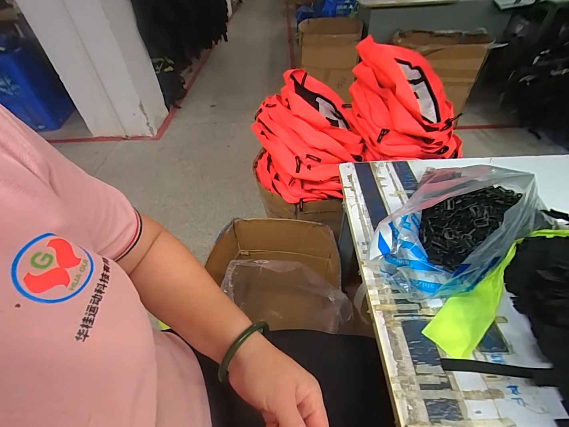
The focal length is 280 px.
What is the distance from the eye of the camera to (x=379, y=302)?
0.43 m

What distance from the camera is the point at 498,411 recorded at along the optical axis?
32.9 centimetres

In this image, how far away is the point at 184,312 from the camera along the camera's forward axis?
12.43 inches

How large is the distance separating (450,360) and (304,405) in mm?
227

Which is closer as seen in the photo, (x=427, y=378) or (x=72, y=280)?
(x=72, y=280)

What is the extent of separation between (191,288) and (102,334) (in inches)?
4.80

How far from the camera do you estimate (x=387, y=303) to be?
0.43m

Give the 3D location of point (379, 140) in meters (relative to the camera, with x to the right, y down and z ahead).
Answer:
(0.295, -0.228, 0.862)

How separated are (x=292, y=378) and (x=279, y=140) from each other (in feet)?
2.41

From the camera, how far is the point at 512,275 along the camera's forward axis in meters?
0.43

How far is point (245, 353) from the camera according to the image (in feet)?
0.92

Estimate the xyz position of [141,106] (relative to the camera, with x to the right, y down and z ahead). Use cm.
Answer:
(-127.7, -95.5, 248.3)

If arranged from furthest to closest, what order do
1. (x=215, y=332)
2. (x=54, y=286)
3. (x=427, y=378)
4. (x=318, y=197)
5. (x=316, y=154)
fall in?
(x=318, y=197) → (x=316, y=154) → (x=427, y=378) → (x=215, y=332) → (x=54, y=286)

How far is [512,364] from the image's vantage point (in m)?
0.36

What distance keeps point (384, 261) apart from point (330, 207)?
55.1cm

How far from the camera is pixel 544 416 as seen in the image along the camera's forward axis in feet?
1.07

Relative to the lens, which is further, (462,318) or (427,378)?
(462,318)

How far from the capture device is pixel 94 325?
199mm

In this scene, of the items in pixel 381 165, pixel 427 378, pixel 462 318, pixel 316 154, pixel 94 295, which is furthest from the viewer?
pixel 316 154

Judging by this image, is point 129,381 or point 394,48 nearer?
point 129,381

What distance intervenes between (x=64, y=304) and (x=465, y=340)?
0.46 m

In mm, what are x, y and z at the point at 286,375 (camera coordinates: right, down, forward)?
(2, 153, 263)

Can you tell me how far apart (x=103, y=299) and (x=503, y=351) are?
48.0cm
